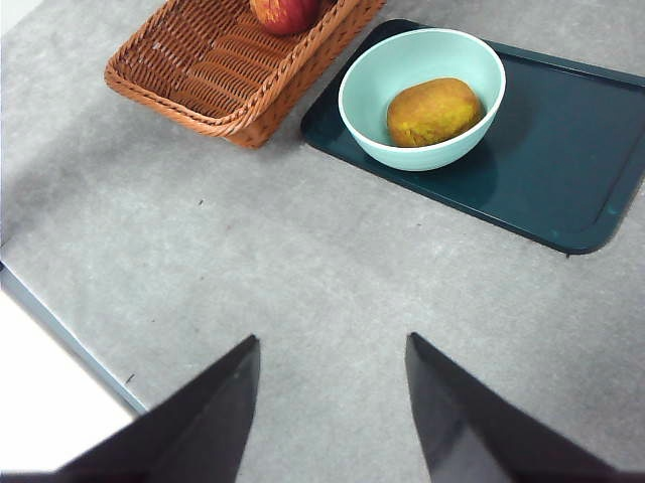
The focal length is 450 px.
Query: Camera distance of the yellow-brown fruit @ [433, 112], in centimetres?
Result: About 33.6 cm.
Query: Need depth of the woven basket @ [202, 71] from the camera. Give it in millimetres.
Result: The depth is 487 mm.
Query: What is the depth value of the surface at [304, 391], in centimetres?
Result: About 31.0 cm from the camera.
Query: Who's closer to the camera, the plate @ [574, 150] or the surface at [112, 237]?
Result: Closer: the plate @ [574, 150]
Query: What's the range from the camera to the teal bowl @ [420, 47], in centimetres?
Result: Depth: 37.0 cm.
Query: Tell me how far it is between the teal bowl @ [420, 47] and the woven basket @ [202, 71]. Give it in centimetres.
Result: Roughly 24.2 cm in a straight line.
